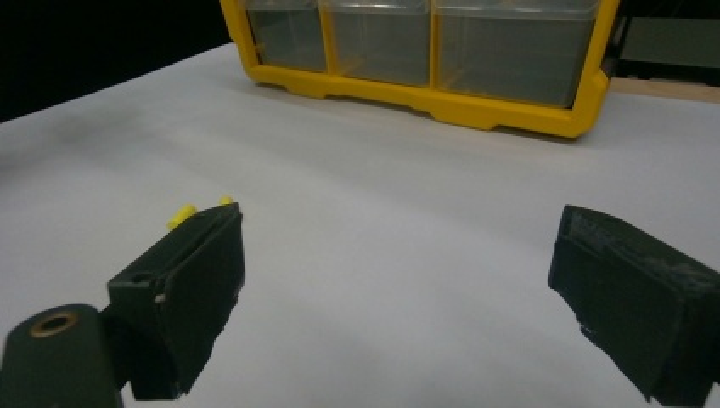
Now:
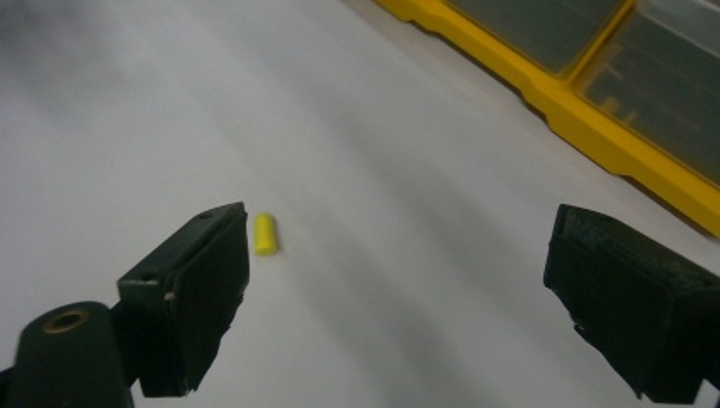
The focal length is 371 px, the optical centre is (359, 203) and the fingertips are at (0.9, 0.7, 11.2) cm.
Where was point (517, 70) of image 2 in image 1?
[399, 92]
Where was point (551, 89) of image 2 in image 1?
[424, 92]
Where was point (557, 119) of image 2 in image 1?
[439, 109]
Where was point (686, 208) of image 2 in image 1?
[543, 126]
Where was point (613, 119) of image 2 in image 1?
[475, 95]
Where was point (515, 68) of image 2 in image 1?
[398, 91]
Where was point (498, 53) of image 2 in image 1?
[384, 87]
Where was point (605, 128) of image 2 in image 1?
[469, 100]
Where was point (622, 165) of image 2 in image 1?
[492, 119]
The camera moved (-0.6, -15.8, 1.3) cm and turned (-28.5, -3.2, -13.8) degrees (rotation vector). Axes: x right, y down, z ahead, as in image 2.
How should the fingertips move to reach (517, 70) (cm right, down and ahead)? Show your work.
In image 1: (399, 92)
Lens distortion: small
With the camera's turn undone = (399, 92) rotated by (28.5, 3.2, 13.8) degrees = (500, -147)
Shift in y = -147 − 70 = -217 px
Pixels from centre = -147 − 203 = -350 px
Depth = (focal length × move down − pixels from centre × move ahead) / shift = (371 × (-15.8) − (-350) × 1.3) / (-217) = (-5861.8 − (-455)) / (-217) = -5406.8 / (-217) = 24.9 cm
Right of the camera = (x − centre x) × depth / focal length = (517 − 359) × 24.9 / 371 = 10.6 cm
Down from the camera = (y − centre y) × depth / focal length = (70 − 203) × 24.9 / 371 = -8.9 cm
Offset = (right, down, depth) − fingertips = (10.6, -8.9, 24.9) − (0.9, 0.7, 11.2) = (9.7, -9.6, 13.7) cm
Between the fingers? no
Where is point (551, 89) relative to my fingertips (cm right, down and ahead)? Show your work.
In image 1: (424, 92)
Lens distortion: small
With the camera's turn undone = (424, 92) rotated by (28.5, 3.2, 13.8) degrees = (533, -139)
Shift in y = -139 − 89 = -228 px
Pixels from centre = -139 − 203 = -342 px
Depth = (focal length × move down − pixels from centre × move ahead) / shift = (371 × (-15.8) − (-342) × 1.3) / (-228) = (-5861.8 − (-444.6)) / (-228) = -5417.2 / (-228) = 23.8 cm
Right of the camera = (x − centre x) × depth / focal length = (551 − 359) × 23.8 / 371 = 12.3 cm
Down from the camera = (y − centre y) × depth / focal length = (89 − 203) × 23.8 / 371 = -7.3 cm
Offset = (right, down, depth) − fingertips = (12.3, -7.3, 23.8) − (0.9, 0.7, 11.2) = (11.4, -8.0, 12.6) cm
Between the fingers? no
